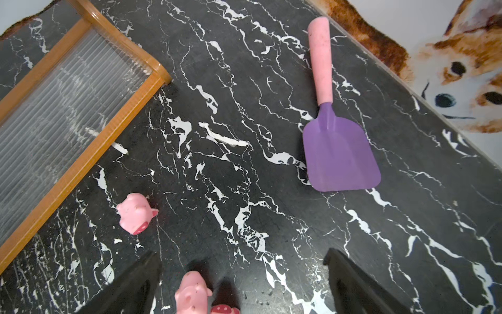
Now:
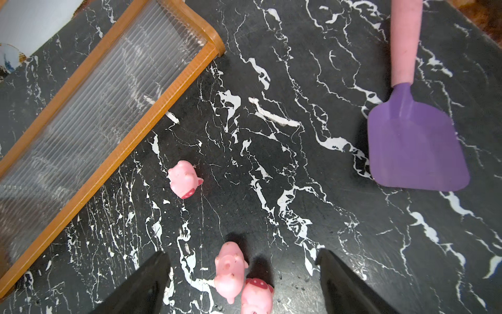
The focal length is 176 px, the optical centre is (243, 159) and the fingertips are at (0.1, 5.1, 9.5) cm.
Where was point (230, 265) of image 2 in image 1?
[191, 297]
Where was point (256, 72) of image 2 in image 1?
[203, 98]
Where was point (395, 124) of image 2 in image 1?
[325, 136]
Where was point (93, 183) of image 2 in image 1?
[21, 234]
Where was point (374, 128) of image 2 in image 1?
[309, 142]
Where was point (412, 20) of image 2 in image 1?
[324, 53]
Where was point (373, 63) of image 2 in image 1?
[302, 86]
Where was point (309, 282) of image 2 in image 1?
[272, 295]
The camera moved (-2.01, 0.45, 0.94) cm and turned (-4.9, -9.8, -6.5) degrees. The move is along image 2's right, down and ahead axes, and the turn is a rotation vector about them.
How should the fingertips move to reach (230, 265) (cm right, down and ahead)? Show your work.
Match in image 1: (191, 297)
Lens distortion: small
Without the rotation = (191, 297) rotated by (4.9, 9.8, 6.5) degrees = (212, 265)
Shift in x = 212 - 230 = -18 px
Pixels from centre = 212 - 243 = -31 px
Depth = (focal length · move right - pixels from centre · move ahead) / shift = (176 · (-2.01) - (-31) · 0.94) / (-18) = (-353.76 - (-29.14)) / (-18) = -324.62 / (-18) = 18.0 cm
Right of the camera ≈ -1.4 cm
Down from the camera ≈ 10.2 cm
From the fingertips = (right, down, depth) - fingertips = (-1.4, 10.2, 18.0) - (0.1, 5.1, 9.5) = (-1.5, 5.1, 8.5) cm
If I closed now, would that point be between the fingertips? no
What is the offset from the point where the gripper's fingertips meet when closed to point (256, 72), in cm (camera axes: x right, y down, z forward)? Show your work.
Match in image 1: (203, 98)
Lens distortion: small
Without the rotation = (203, 98) rotated by (4.9, 9.8, 6.5) degrees = (241, 80)
Shift in x = 241 - 256 = -15 px
Pixels from centre = 241 - 243 = -2 px
Depth = (focal length · move right - pixels from centre · move ahead) / shift = (176 · (-2.01) - (-2) · 0.94) / (-15) = (-353.76 - (-1.88)) / (-15) = -351.88 / (-15) = 23.5 cm
Right of the camera ≈ 1.7 cm
Down from the camera ≈ -10.9 cm
From the fingertips = (right, down, depth) - fingertips = (1.7, -10.9, 23.5) - (0.1, 5.1, 9.5) = (1.6, -16.0, 14.0) cm
If I closed now, would that point be between the fingertips? no
